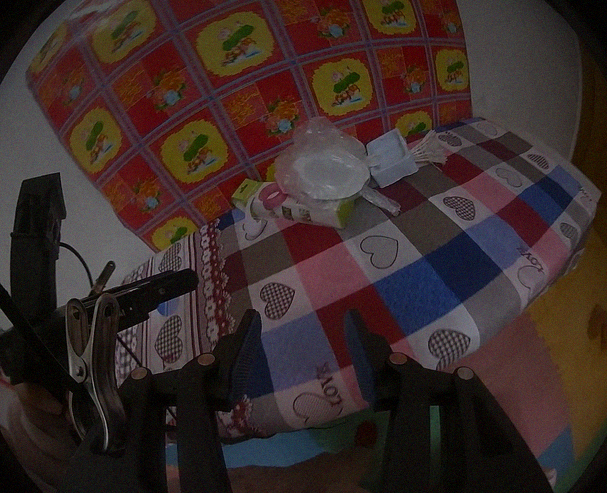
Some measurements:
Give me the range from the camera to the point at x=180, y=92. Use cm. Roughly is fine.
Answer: 27 centimetres
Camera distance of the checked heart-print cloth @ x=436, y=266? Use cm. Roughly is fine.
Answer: 25 centimetres
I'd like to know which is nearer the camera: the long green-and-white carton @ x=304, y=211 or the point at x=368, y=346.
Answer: the point at x=368, y=346
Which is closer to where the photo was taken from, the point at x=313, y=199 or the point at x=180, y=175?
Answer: the point at x=313, y=199
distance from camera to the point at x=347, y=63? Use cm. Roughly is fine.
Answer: 30 centimetres
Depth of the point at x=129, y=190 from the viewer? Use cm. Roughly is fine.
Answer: 34 centimetres
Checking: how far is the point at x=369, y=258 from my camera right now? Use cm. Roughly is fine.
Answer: 29 centimetres
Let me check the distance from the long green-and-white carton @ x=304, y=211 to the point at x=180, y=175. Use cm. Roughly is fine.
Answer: 25 centimetres
